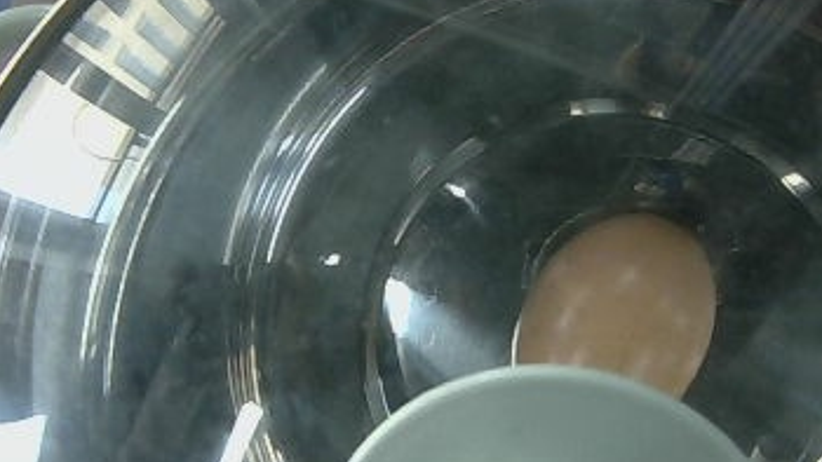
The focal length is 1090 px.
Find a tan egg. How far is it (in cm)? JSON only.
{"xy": [621, 301], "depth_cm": 26.2}
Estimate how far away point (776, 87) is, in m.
0.247
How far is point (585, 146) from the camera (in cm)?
26.9
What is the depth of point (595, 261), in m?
0.268
